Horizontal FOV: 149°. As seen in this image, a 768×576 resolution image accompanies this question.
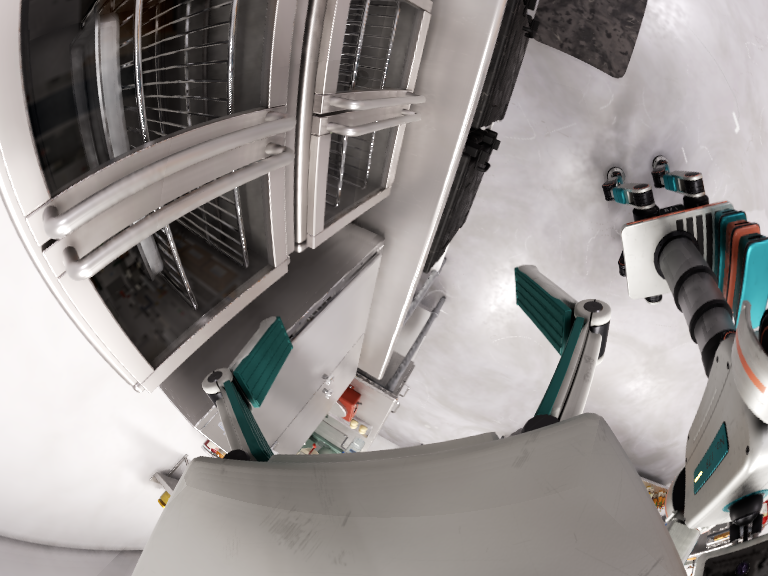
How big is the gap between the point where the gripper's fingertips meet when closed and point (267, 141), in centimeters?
23.3

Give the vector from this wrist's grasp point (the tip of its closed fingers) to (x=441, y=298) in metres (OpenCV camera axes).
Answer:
(0.386, 0.059, 1.805)

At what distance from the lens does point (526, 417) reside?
7.615 ft

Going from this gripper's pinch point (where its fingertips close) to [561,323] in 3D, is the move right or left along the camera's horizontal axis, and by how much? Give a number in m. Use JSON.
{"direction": "right", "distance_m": 0.069}

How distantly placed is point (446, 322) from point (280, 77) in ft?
6.738

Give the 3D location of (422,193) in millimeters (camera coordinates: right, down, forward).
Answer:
(90, -222, 658)

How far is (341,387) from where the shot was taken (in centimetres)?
108.4

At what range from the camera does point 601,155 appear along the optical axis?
1.008 metres

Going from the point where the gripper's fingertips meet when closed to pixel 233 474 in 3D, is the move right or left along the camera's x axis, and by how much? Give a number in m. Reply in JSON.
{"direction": "left", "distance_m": 0.040}

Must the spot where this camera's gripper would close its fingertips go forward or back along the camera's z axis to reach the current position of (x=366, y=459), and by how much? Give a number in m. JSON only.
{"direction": "back", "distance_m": 0.117}

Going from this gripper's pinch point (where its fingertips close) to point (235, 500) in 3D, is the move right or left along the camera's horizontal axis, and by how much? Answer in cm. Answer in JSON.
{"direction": "left", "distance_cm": 3.7}

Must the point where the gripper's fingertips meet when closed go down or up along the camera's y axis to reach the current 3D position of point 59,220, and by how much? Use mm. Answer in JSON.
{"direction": "up", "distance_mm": 52}

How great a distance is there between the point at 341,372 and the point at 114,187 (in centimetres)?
92.0

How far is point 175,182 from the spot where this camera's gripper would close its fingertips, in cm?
21.3

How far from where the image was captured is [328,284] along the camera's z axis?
616mm

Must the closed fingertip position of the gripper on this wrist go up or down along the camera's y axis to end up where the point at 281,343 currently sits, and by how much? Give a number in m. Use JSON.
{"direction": "down", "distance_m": 0.021}

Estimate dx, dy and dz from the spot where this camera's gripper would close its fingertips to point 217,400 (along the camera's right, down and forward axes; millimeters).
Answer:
(-85, 39, -58)

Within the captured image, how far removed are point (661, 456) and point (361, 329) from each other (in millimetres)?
3433

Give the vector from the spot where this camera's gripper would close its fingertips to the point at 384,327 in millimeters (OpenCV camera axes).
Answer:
(-6, 126, 852)

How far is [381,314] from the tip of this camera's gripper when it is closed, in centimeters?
82.2
